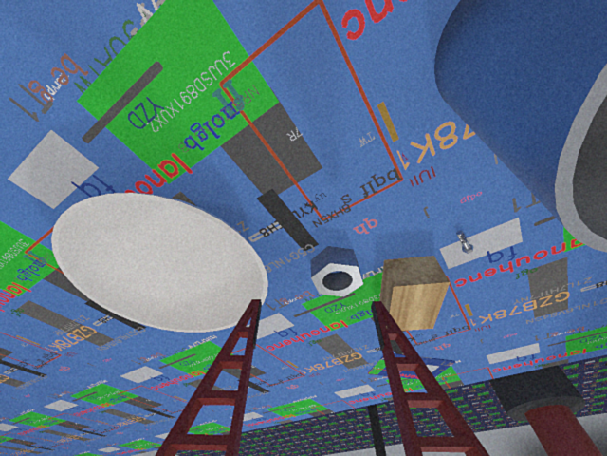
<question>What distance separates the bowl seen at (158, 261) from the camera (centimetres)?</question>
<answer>about 18.0 centimeters</answer>
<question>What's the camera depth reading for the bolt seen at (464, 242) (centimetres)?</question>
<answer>about 16.9 centimeters</answer>
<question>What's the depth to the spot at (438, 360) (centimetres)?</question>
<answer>about 28.3 centimeters</answer>
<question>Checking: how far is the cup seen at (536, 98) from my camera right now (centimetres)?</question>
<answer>about 5.1 centimeters</answer>
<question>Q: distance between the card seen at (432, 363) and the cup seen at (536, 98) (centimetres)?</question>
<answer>about 31.3 centimeters</answer>
